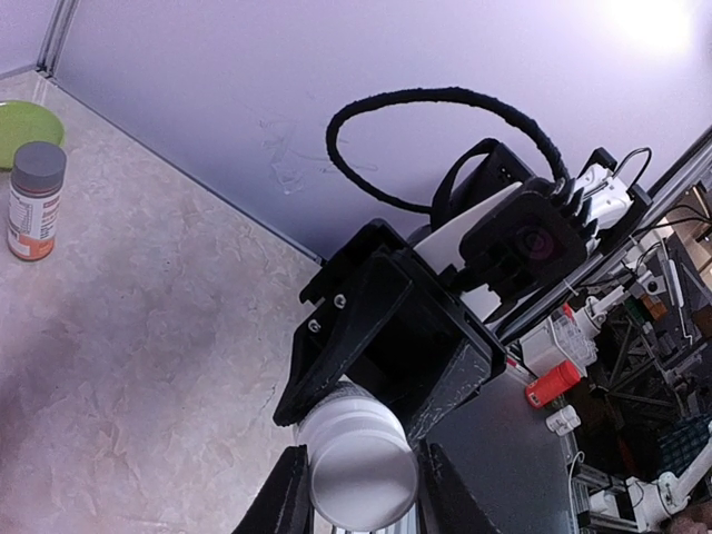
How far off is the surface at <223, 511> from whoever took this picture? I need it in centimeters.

27.3 cm

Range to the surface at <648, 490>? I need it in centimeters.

62.9 cm

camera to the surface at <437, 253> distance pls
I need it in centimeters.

18.7 cm

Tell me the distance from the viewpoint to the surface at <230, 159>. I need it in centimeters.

60.5 cm

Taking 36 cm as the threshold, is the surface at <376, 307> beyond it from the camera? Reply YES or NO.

NO

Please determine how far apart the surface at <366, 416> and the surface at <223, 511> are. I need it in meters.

0.266 m

